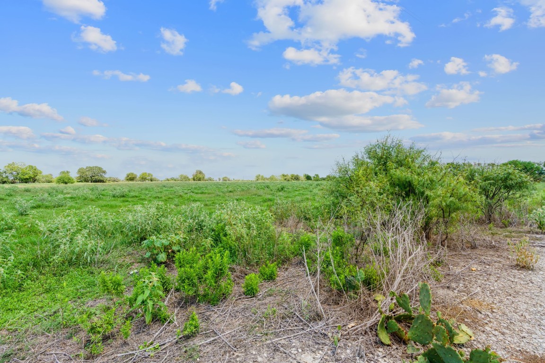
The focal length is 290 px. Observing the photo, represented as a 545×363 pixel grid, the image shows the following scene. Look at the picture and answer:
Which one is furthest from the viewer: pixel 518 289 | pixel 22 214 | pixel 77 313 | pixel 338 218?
pixel 22 214

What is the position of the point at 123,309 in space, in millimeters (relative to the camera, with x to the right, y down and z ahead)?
(-2099, 1812, 4113)

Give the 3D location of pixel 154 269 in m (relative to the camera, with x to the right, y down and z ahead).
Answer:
(-1.80, 1.34, 4.44)

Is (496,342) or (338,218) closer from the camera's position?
(496,342)

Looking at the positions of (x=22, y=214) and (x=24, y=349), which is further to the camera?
(x=22, y=214)

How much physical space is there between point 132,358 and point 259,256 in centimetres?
305

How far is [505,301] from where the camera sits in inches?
179

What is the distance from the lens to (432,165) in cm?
951

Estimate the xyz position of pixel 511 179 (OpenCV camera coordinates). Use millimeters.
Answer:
(8340, -74, 10188)

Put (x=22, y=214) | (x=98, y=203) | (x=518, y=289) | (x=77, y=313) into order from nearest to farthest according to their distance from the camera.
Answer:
(x=77, y=313)
(x=518, y=289)
(x=22, y=214)
(x=98, y=203)

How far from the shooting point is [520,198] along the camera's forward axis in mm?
11742

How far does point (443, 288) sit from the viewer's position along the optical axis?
4.93 m

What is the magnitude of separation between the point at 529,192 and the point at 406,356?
1130 centimetres

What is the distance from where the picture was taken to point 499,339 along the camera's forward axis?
359cm

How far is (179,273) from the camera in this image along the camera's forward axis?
165 inches

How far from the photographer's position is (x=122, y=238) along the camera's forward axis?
24.7ft

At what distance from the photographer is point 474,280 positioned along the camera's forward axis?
5285mm

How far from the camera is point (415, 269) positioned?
431 centimetres

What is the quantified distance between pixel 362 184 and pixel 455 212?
7.79ft

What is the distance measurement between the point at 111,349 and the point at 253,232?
331 cm

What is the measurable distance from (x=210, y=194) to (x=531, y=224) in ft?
59.3

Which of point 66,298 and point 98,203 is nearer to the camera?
point 66,298

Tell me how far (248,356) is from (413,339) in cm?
174
